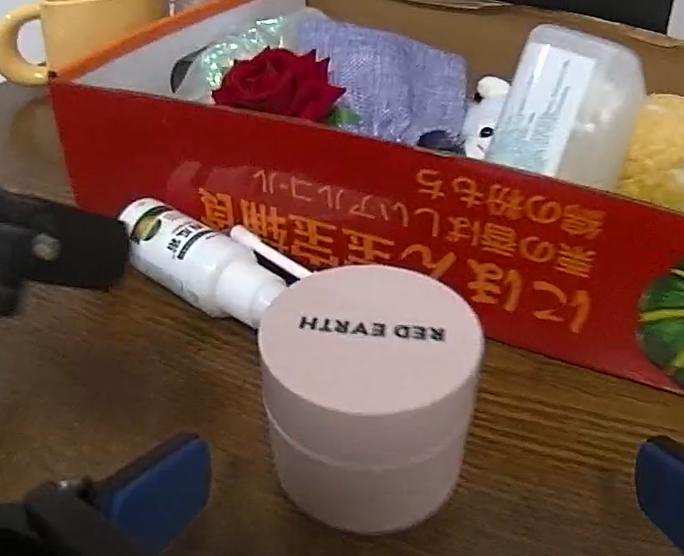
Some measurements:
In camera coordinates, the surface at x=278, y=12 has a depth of 16.2in.
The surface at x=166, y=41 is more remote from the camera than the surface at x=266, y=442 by 5.3in.
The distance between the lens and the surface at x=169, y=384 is 8.5in.
